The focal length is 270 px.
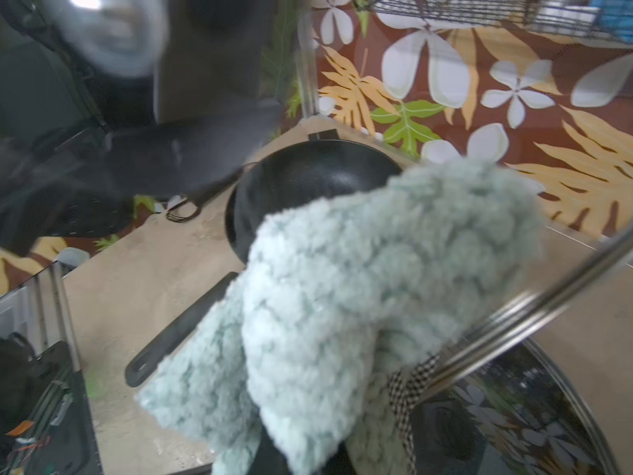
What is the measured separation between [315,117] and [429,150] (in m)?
0.328

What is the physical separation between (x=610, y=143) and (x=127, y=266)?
81.4 cm

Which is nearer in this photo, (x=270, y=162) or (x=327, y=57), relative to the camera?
(x=270, y=162)

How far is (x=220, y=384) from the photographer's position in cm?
6.7

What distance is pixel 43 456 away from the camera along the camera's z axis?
0.326m

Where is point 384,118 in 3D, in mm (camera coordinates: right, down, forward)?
(159, -266, 650)

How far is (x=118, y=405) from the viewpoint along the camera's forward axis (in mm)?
367

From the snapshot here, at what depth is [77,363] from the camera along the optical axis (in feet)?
1.335

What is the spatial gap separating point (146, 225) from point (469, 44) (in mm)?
698

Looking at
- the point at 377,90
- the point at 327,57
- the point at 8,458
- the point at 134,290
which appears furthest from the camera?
the point at 327,57

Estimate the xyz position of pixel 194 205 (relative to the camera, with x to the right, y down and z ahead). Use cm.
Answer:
(-28.3, -6.9, 59.6)

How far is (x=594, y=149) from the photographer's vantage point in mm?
409

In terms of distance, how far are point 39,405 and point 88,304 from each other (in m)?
0.174

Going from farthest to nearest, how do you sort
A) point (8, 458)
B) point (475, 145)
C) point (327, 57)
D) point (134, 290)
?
point (327, 57)
point (475, 145)
point (134, 290)
point (8, 458)

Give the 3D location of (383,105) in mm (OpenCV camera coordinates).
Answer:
(153, -285, 630)

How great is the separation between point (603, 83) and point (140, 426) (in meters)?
0.742

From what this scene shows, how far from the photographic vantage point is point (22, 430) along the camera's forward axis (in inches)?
12.52

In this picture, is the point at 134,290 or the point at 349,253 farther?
the point at 134,290

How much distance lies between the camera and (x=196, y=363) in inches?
2.68

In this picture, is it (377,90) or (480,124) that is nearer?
(480,124)

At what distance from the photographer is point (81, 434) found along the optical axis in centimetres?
34.4

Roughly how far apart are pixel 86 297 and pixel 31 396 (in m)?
0.188

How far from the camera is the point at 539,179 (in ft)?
1.585
